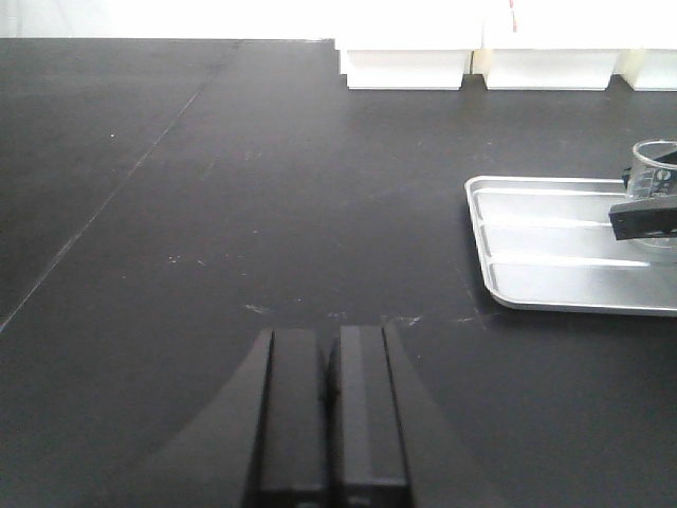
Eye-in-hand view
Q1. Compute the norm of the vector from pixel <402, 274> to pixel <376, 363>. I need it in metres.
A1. 0.254

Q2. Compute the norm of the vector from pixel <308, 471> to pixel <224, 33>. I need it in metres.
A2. 0.860

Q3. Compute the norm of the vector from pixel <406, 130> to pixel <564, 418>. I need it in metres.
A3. 0.340

